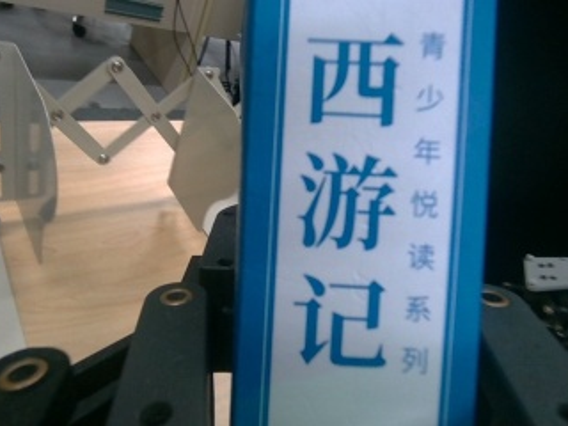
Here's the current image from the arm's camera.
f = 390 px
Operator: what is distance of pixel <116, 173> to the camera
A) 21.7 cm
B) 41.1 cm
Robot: B
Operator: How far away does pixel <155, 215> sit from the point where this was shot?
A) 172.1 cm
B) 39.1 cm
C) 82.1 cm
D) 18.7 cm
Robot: B
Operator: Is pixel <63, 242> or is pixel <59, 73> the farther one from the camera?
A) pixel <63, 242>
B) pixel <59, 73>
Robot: B
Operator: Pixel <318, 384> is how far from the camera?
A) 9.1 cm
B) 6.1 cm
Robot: B
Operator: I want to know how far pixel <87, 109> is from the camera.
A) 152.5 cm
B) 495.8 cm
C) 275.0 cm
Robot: A
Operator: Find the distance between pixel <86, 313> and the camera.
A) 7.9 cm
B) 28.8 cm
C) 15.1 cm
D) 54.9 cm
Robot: B
